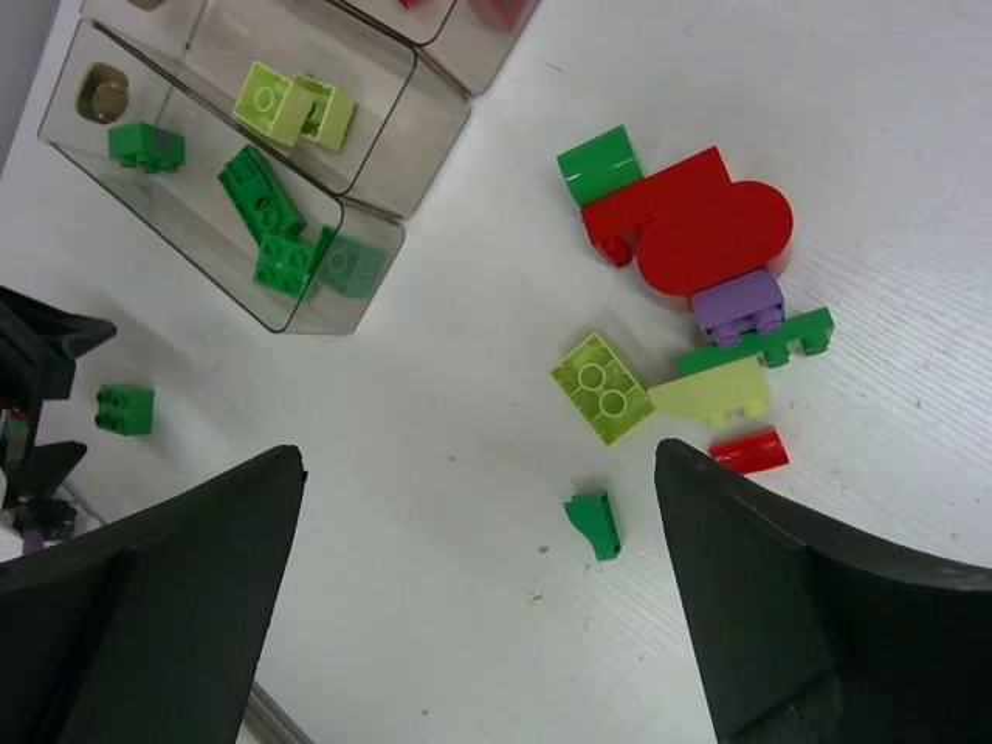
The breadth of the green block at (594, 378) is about 0.029 metres.
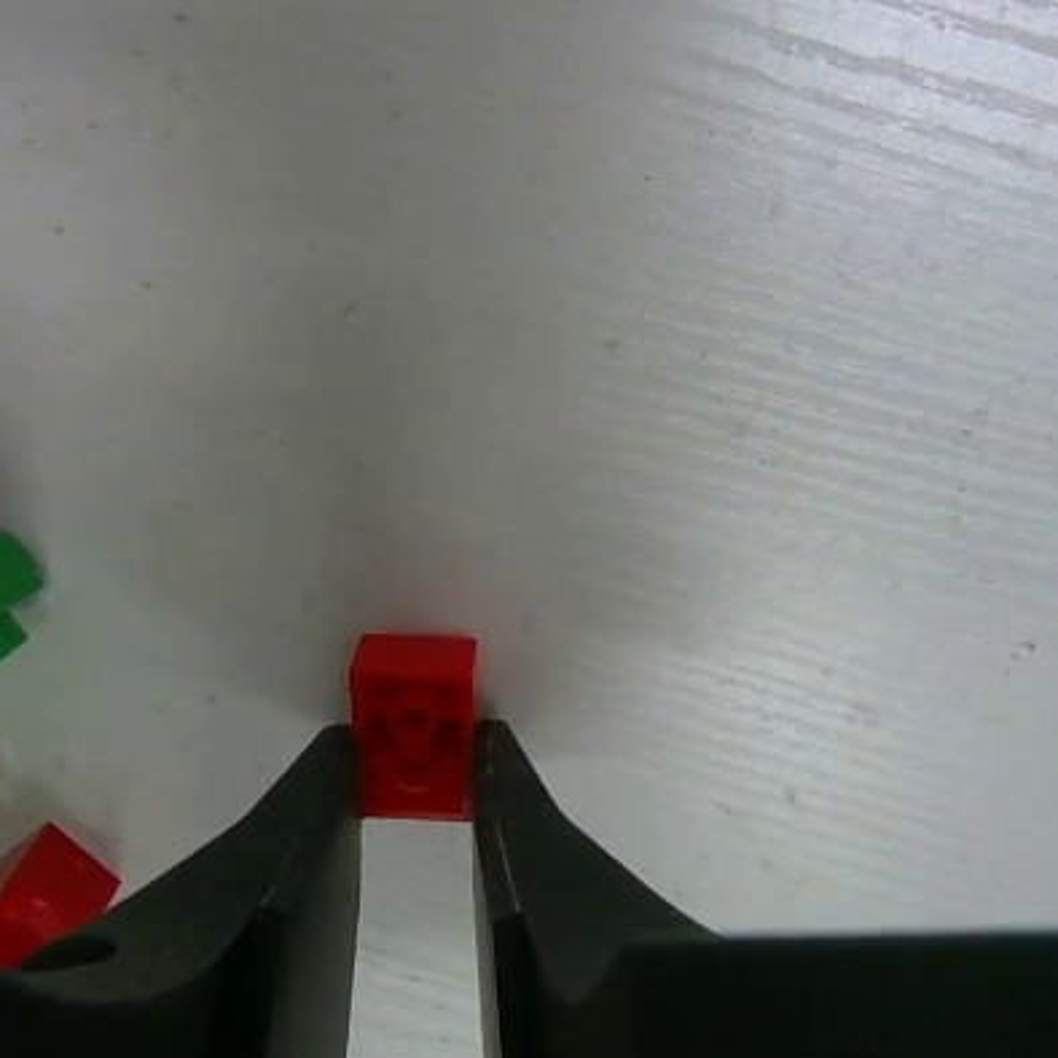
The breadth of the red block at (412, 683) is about 0.016 metres.
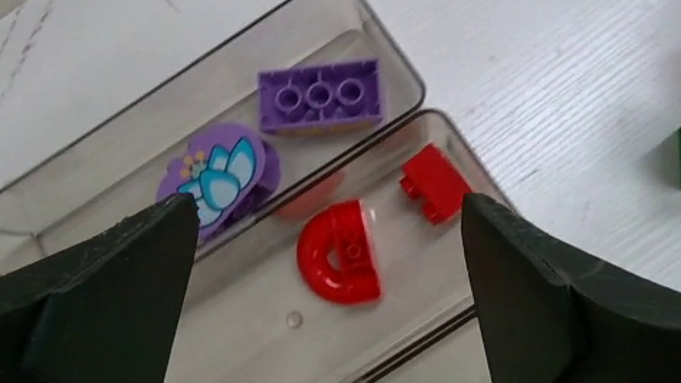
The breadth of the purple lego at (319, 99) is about 0.035 metres.
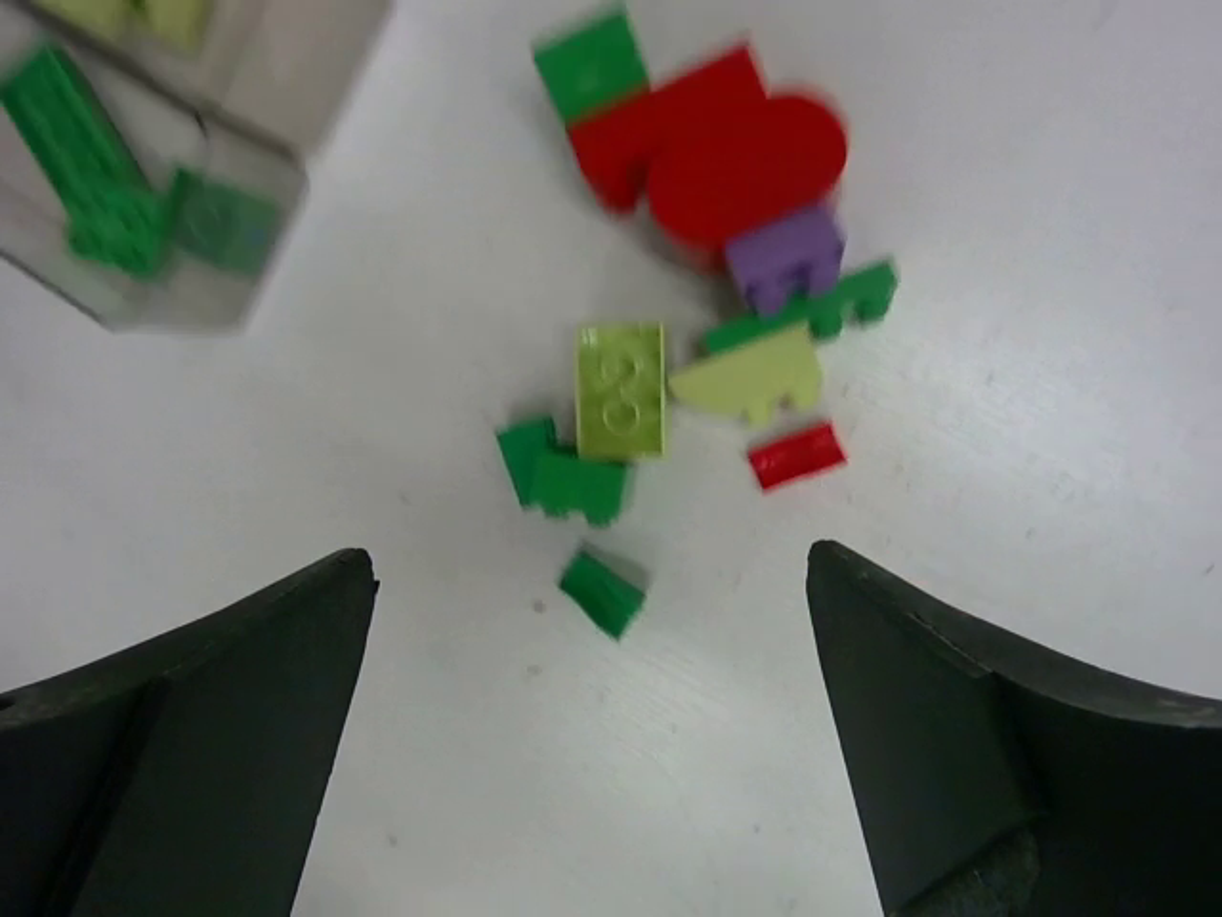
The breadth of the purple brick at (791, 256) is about 0.031 metres.
